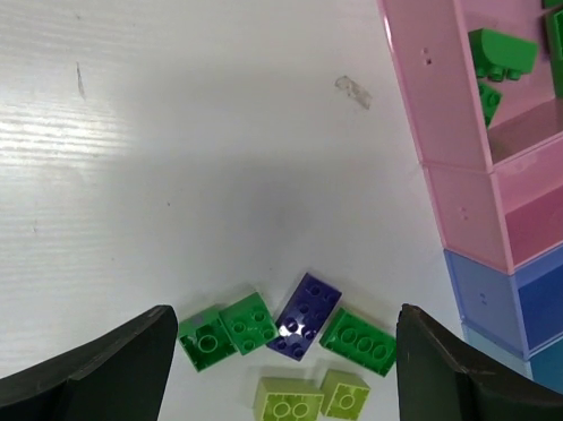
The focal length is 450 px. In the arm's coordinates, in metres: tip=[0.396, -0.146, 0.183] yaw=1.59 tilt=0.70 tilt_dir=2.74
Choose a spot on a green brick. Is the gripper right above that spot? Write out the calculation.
Green brick: pixel (349, 337)
Spot straight below the gripper: (200, 235)
Gap right in the image: about 0.104 m
Gap up in the image: about -0.079 m
Image right, in the arm's axes = (cos(yaw), sin(yaw)) = (cos(1.59), sin(1.59)) = (-0.019, 1.000)
Image up, in the arm's axes = (-sin(yaw), cos(yaw)) = (-1.000, -0.019)
Move = gap right * image right + gap up * image up = 0.104 * (-0.019, 1.000) + (-0.079) * (-1.000, -0.019) = (0.077, 0.106) m
New position = tip + move = (0.396, -0.146) + (0.077, 0.106) = (0.473, -0.040) m
Distance to move = sqrt(0.077^2 + 0.106^2) = 0.131 m
Lined up (within 0.02 m)? 0.131 >= 0.02, so no
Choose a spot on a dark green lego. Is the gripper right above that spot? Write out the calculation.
Dark green lego: pixel (248, 321)
Spot straight below the gripper: (200, 235)
Gap right in the image: about 0.028 m
Gap up in the image: about -0.061 m
Image right, in the arm's axes = (cos(yaw), sin(yaw)) = (cos(1.59), sin(1.59)) = (-0.019, 1.000)
Image up, in the arm's axes = (-sin(yaw), cos(yaw)) = (-1.000, -0.019)
Move = gap right * image right + gap up * image up = 0.028 * (-0.019, 1.000) + (-0.061) * (-1.000, -0.019) = (0.060, 0.029) m
New position = tip + move = (0.396, -0.146) + (0.060, 0.029) = (0.456, -0.117) m
Distance to move = sqrt(0.060^2 + 0.029^2) = 0.067 m
Lined up (within 0.02 m)? 0.067 >= 0.02, so no
